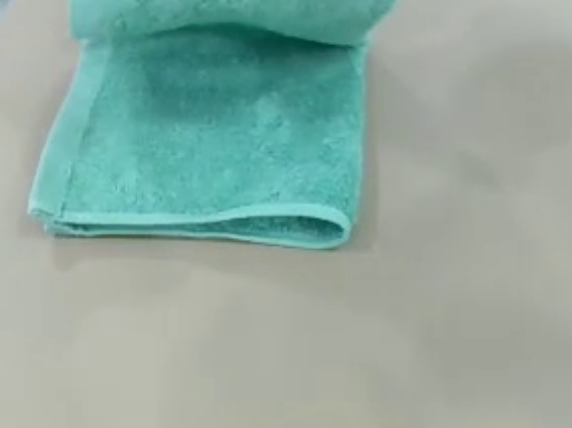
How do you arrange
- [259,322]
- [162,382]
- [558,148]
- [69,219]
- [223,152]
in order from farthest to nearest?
[558,148], [223,152], [69,219], [259,322], [162,382]

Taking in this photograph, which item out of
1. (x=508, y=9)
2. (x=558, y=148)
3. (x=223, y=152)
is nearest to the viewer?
(x=223, y=152)

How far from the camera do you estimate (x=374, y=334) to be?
339 mm

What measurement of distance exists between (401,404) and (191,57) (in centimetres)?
25.2

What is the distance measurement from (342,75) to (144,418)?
23.7 cm

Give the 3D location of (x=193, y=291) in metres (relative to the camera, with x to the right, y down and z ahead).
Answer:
(-0.045, 0.037, 0.351)

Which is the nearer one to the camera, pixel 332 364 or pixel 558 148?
pixel 332 364

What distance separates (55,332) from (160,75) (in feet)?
0.584

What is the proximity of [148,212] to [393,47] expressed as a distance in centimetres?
21.1

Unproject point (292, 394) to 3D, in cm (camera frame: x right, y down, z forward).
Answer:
(0.2, 8.0, 31.7)

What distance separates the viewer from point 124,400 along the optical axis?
31.2cm

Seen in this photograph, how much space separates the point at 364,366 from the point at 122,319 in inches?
4.57

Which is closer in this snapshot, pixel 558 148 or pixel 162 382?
pixel 162 382

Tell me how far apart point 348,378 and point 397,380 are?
2.2 centimetres

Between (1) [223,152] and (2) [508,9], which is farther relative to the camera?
(2) [508,9]

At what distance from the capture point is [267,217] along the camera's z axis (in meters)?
0.373

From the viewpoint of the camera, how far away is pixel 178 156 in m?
0.400

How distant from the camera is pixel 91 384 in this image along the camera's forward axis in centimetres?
31.7

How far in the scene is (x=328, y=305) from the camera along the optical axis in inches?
13.71

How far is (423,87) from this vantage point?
1.503 ft

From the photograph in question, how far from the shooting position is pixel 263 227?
0.376 m

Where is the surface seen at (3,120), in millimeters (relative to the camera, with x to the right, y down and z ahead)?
(-174, -61, 428)

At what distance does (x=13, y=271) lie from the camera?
35.6 cm
